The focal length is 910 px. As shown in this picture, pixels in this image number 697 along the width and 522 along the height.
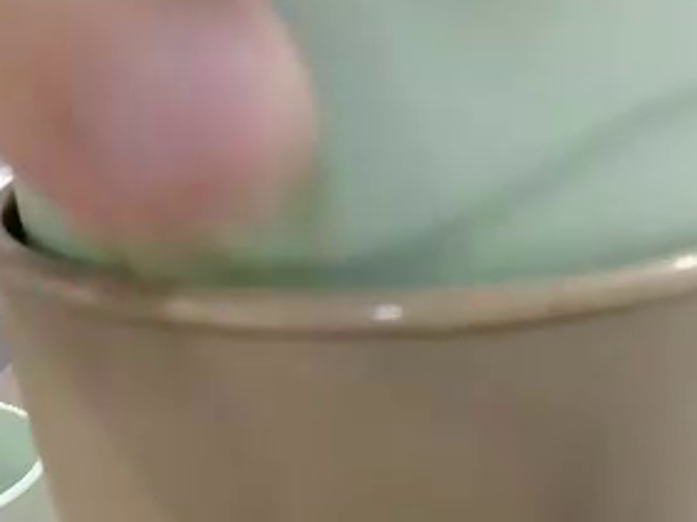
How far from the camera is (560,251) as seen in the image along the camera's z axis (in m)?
0.065

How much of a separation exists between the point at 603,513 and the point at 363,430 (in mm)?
21

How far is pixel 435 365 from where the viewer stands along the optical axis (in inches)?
2.38

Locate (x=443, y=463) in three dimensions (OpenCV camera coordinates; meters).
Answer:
(0.007, 0.014, 0.063)

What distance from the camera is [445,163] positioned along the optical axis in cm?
6.1

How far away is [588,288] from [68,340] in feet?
0.125

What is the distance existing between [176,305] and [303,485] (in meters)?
0.016

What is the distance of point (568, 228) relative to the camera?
64 mm

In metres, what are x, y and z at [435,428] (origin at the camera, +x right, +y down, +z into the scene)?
(0.006, 0.012, 0.062)

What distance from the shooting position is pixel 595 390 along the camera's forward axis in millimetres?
63

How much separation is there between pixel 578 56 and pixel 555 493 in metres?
0.032

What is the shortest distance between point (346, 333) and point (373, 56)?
0.018 metres

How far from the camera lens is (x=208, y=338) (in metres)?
0.061

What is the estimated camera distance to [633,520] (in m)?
0.069

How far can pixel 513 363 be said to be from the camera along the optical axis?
61 millimetres

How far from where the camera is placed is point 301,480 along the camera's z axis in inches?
2.55

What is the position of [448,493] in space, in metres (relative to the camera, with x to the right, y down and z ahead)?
(0.007, 0.017, 0.064)
